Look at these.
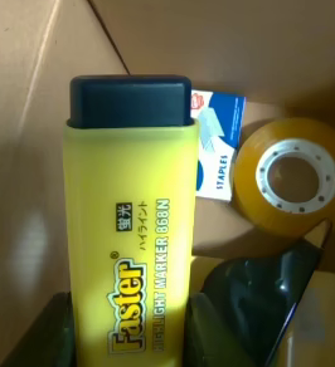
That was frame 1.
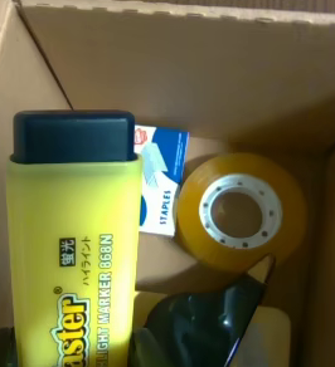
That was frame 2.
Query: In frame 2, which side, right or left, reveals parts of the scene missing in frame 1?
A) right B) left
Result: A) right
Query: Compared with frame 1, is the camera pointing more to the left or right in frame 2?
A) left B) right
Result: B) right
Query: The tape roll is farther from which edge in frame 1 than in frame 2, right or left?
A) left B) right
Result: A) left
